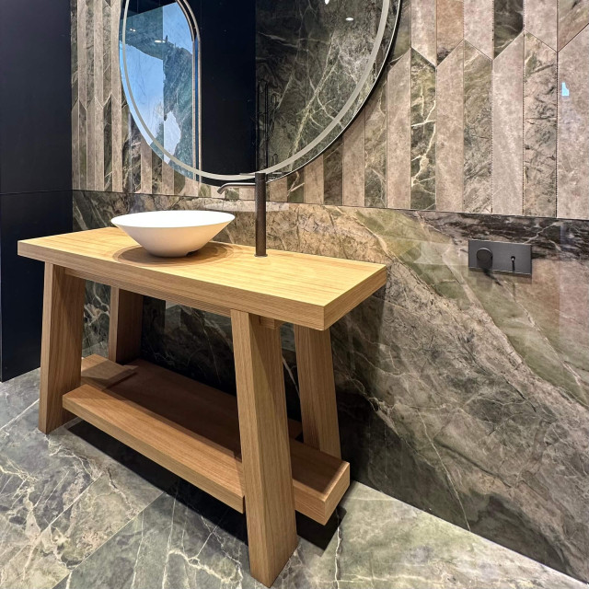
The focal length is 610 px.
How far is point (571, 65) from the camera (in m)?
1.570
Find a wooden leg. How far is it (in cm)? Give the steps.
Position in the image: (264, 445)
Edges: (253, 315), (271, 583)
Apparent span = sqrt((271 - 253)^2 + (583 - 315)^2) = 269 px
Physical span: about 75.3 cm
Distance = focal length * physical span / apparent span = 610 * 75.3 / 269 = 170.8 cm
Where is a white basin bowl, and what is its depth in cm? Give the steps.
Position in the image: (173, 230)
Edges: (113, 224), (234, 218)
Apparent span = sqrt((234 - 113)^2 + (224 - 218)^2) = 121 px
Physical span: about 37.9 cm
Distance = focal length * physical span / apparent span = 610 * 37.9 / 121 = 191.1 cm
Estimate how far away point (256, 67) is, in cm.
203.3
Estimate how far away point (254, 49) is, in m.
2.034
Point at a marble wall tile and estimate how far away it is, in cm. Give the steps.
Position in the image: (509, 130)
Edges: (507, 213), (513, 41)
Apparent span = sqrt((513 - 507)^2 + (213 - 41)^2) = 172 px
Physical span: about 46.9 cm
Distance = focal length * physical span / apparent span = 610 * 46.9 / 172 = 166.3 cm
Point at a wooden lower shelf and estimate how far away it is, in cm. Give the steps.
Position in the image: (195, 433)
Edges: (82, 381), (339, 497)
Apparent span = sqrt((339 - 82)^2 + (497 - 381)^2) = 282 px
Physical span: about 97.8 cm
Distance = focal length * physical span / apparent span = 610 * 97.8 / 282 = 211.6 cm
